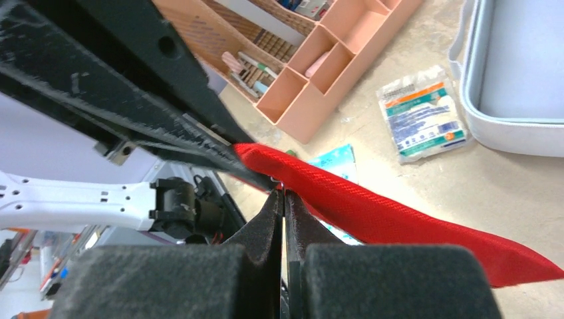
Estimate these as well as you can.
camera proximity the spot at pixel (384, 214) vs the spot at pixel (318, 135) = the spot at pixel (384, 214)
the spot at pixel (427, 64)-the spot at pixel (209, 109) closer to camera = the spot at pixel (209, 109)
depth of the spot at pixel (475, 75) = 0.321 m
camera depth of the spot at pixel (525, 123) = 0.265 m
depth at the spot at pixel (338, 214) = 0.140 m
